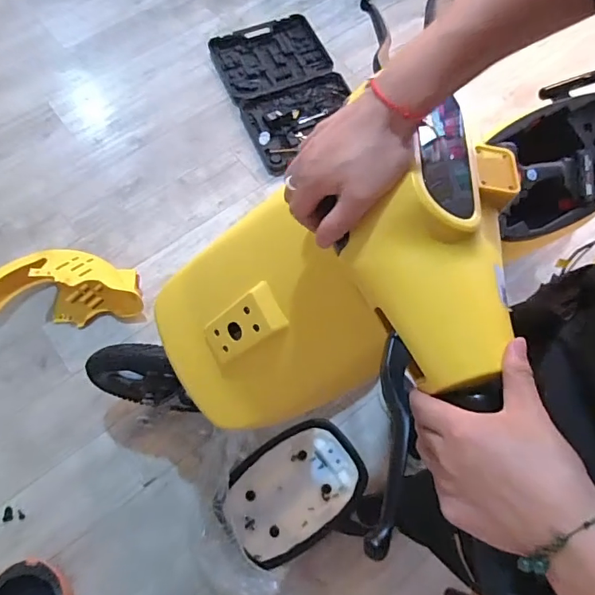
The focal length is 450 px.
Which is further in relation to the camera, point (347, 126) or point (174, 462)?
point (174, 462)

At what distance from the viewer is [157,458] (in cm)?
118.1

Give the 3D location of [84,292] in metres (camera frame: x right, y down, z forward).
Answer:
(-0.647, -0.016, 1.337)

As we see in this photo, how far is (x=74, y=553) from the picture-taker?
1.068 metres

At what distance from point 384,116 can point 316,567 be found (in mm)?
1094

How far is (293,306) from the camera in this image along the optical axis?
51.0cm

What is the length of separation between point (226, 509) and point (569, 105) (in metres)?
1.139

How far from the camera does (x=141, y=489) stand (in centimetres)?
114.1

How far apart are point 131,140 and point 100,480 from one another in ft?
3.689

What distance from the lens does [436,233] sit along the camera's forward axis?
343 millimetres

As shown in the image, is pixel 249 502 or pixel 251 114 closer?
pixel 249 502

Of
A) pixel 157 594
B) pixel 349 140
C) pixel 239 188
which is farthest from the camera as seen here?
pixel 239 188

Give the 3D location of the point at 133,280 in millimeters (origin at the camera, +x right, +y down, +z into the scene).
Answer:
(-489, -51, 1314)

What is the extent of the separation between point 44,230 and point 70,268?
28.3cm

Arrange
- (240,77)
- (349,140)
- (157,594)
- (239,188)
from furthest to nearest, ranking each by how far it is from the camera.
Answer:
1. (240,77)
2. (239,188)
3. (157,594)
4. (349,140)

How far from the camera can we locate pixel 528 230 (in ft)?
2.802

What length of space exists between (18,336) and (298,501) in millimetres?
937

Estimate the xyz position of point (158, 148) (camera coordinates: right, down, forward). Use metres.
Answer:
(-0.492, -0.523, 1.578)

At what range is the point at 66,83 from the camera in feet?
5.423

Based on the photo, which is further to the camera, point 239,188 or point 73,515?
point 239,188

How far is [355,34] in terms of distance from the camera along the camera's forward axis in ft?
5.959

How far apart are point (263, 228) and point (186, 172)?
1113mm

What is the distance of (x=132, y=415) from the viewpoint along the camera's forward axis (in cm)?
122.6
